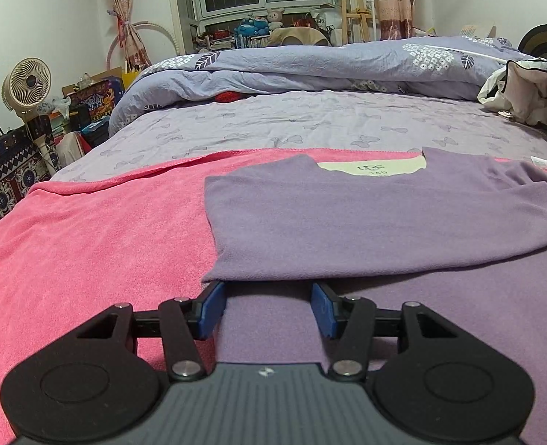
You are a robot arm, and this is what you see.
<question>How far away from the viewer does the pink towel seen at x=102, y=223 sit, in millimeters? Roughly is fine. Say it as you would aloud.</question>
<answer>two hundred forty-three millimetres</answer>
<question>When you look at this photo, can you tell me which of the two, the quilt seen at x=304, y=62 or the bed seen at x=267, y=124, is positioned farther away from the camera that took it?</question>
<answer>the quilt</answer>
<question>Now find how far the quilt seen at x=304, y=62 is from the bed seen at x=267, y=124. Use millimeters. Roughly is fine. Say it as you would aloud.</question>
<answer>four hundred four millimetres</answer>
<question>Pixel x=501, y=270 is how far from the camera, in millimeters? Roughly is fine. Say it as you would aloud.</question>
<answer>one hundred forty millimetres</answer>
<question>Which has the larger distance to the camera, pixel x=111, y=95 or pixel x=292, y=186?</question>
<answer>pixel x=111, y=95</answer>
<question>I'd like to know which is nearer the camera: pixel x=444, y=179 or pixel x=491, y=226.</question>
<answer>pixel x=491, y=226</answer>
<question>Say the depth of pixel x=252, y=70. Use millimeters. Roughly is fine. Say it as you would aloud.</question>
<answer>seven hundred fifty-six millimetres</answer>
